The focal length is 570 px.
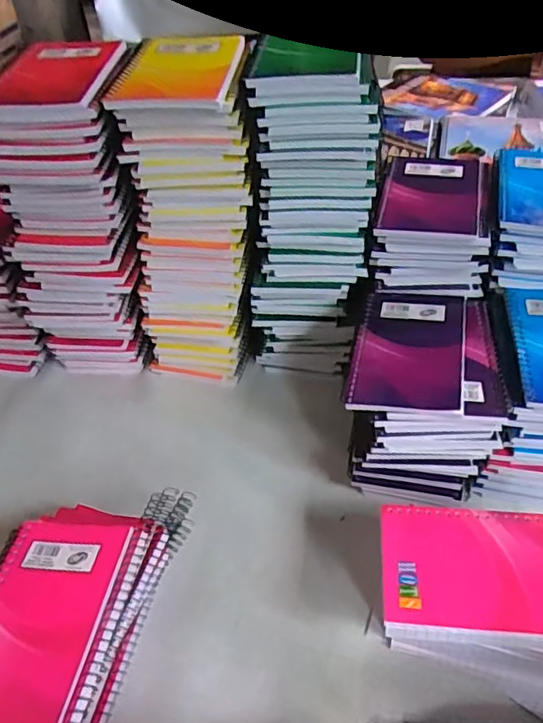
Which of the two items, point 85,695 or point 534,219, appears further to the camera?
point 534,219

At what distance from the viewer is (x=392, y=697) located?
36.4 centimetres

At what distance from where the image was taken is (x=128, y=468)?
1.665ft

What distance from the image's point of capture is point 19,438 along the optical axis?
54.2cm

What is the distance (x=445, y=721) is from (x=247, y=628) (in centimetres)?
13.8

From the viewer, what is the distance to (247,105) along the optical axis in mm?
414

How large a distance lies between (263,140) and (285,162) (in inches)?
1.02

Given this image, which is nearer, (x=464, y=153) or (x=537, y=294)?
(x=537, y=294)

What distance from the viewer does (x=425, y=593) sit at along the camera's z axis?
34.5 cm

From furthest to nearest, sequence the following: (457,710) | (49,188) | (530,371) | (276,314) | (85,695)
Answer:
(276,314) > (49,188) > (530,371) > (457,710) > (85,695)

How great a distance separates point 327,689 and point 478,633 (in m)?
0.11

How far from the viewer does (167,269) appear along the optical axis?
1.667 ft

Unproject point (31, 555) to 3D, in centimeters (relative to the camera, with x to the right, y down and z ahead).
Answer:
(-16.0, 12.9, 38.0)

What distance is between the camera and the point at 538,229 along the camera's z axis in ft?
1.48

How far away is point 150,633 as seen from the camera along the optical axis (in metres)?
0.40

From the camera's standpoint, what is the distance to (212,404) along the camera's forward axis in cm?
55.5

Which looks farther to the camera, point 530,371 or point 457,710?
point 530,371

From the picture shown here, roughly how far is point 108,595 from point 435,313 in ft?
1.03

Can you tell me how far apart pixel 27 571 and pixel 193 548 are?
121 mm

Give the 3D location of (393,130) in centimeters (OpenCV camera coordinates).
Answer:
(15.2, -28.8, 71.2)

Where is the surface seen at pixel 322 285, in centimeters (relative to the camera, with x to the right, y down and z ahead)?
(4.6, -6.9, 51.6)

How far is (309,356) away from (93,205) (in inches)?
9.61

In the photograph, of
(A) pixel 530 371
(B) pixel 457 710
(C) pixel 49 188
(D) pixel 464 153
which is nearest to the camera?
(B) pixel 457 710
